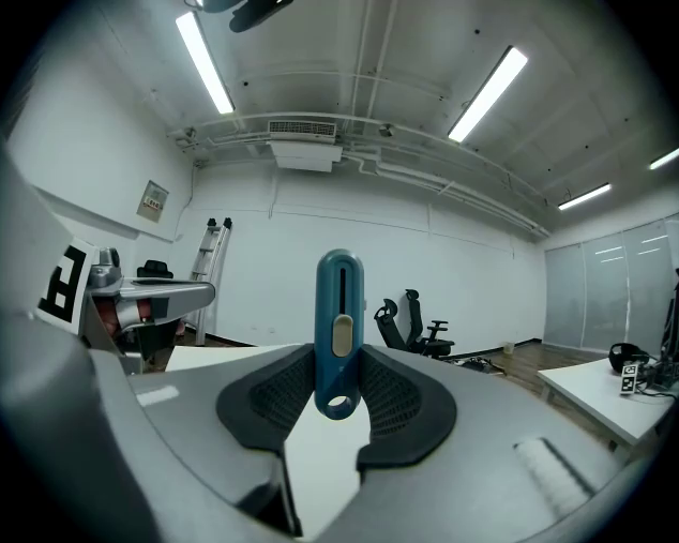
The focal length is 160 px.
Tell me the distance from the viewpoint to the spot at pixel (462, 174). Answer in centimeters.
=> 596.5 centimeters.
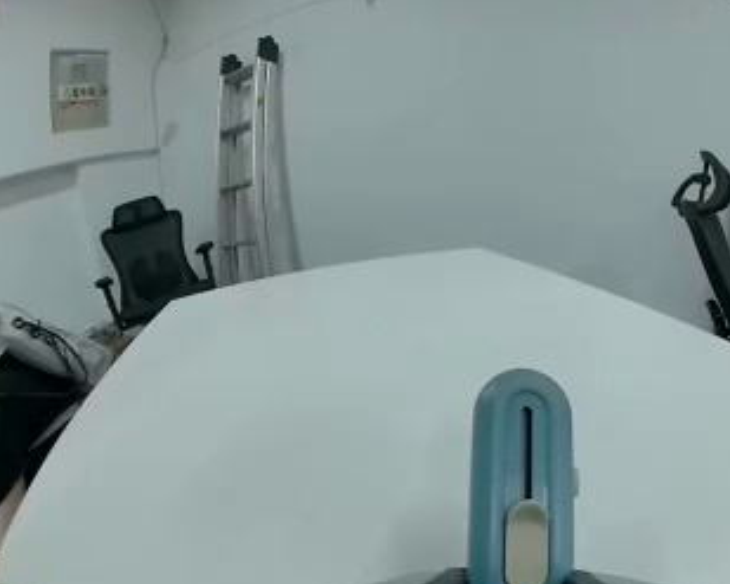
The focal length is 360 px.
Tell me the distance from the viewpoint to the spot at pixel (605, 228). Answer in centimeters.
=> 443.6 centimeters.
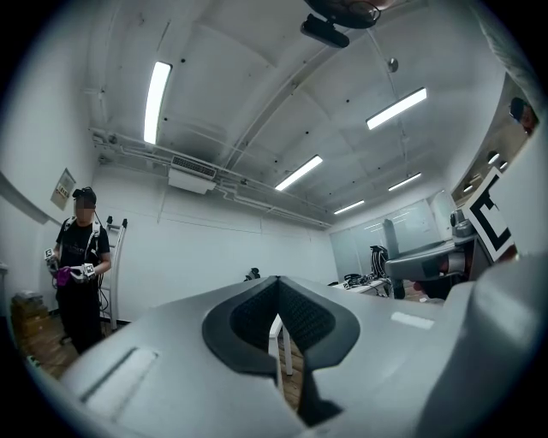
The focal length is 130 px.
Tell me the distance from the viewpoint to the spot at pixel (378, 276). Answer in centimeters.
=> 331.6 centimeters.
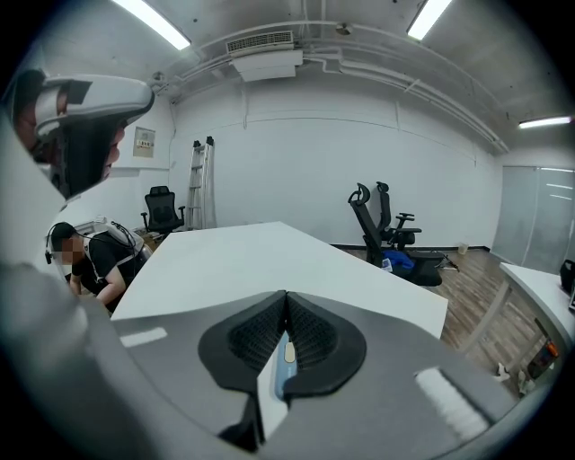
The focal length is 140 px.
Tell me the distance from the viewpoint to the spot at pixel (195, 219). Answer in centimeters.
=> 590.3 centimeters.
